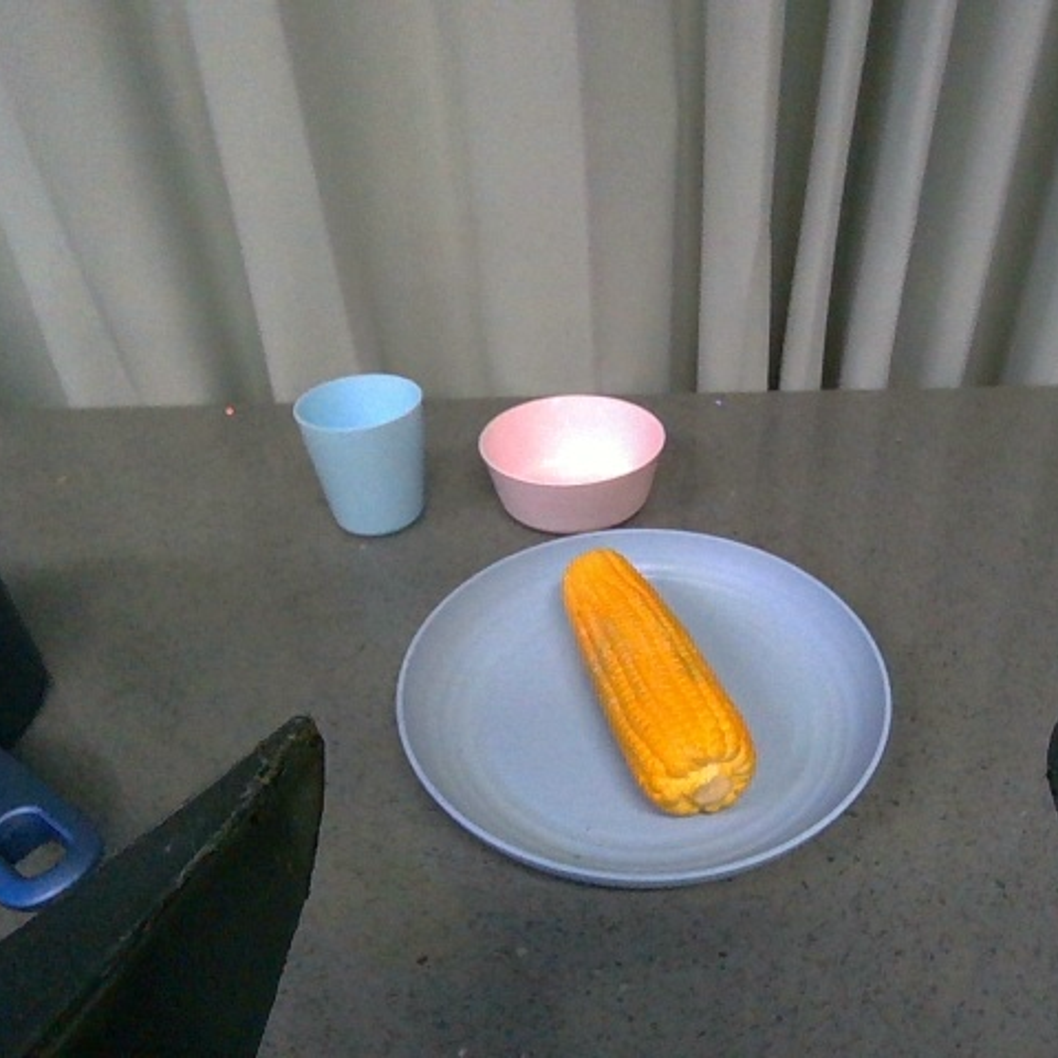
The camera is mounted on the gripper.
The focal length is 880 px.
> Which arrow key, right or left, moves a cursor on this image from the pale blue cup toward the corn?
Right
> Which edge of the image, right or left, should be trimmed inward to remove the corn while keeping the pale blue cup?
Right
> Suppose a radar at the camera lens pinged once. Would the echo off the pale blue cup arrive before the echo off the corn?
No
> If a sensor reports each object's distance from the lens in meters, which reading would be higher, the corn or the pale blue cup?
The pale blue cup
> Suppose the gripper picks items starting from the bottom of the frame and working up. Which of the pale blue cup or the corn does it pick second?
The pale blue cup
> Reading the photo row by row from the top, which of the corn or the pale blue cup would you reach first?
The pale blue cup
